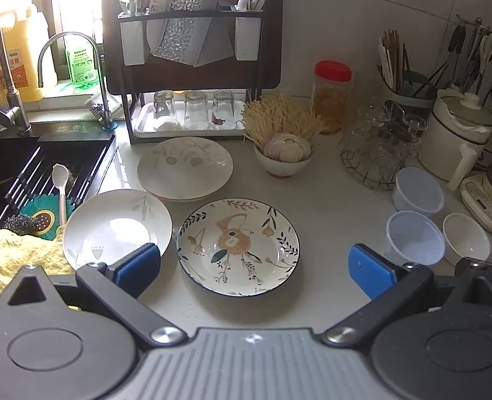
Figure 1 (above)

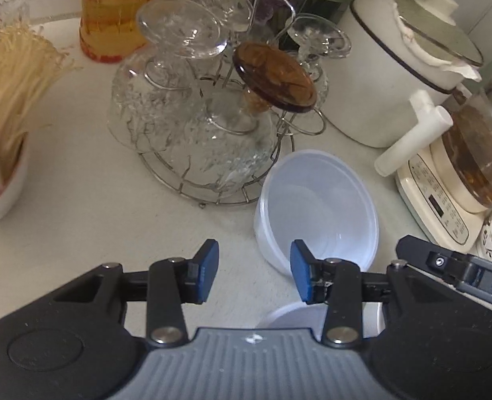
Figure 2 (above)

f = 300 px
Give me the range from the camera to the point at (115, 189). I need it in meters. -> 0.243
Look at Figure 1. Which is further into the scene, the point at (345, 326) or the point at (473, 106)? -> point at (473, 106)
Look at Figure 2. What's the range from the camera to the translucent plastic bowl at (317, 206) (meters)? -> 0.285
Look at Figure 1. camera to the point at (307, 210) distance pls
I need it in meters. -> 0.549
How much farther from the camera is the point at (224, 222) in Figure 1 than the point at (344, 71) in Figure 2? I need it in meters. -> 0.194
